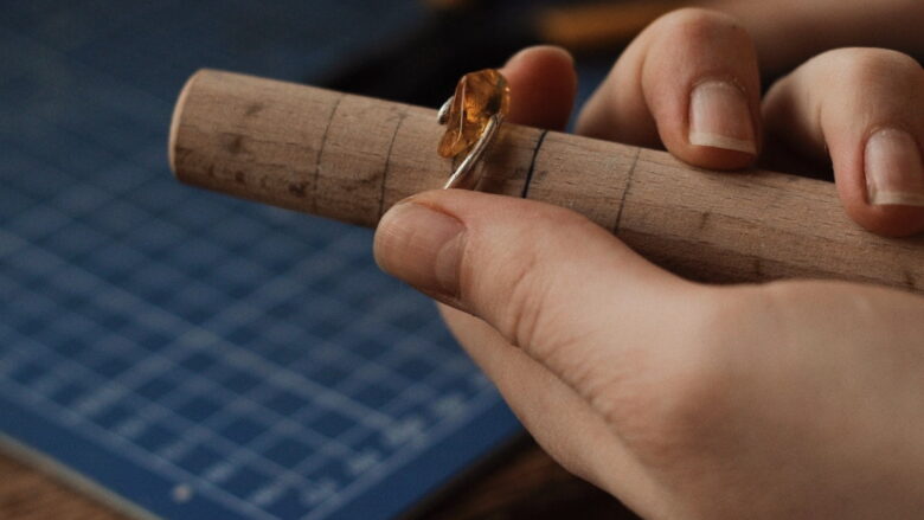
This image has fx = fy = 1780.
Query: For this image, determine the depth of the ring at column 473, row 121.
Result: The depth is 0.300m.
